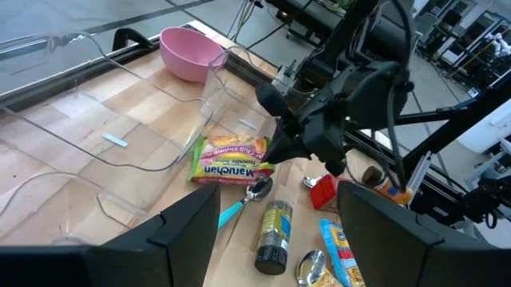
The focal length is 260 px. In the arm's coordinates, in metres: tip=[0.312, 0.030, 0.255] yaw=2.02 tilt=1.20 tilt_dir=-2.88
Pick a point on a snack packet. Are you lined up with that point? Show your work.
Snack packet: at (227, 155)
Spot straight below the gripper: below the image
Error right in the image ≈ 0.037 m
Error up in the image ≈ 0.236 m
Image right, in the arm's axes = (cos(yaw), sin(yaw)) = (cos(2.02), sin(2.02)) = (-0.434, 0.901)
Image up, in the arm's axes = (-sin(yaw), cos(yaw)) = (-0.901, -0.434)
Move = error right * image right + error up * image up = 0.037 * (-0.434, 0.901) + 0.236 * (-0.901, -0.434) = (-0.229, -0.069) m
Target = tip + move = (0.312, 0.030) + (-0.229, -0.069) = (0.083, -0.039) m
Distance to move = sqrt((-0.229)^2 + (-0.069)^2) = 0.239 m
Lined up (within 0.02 m)? 0.239 >= 0.02, so no
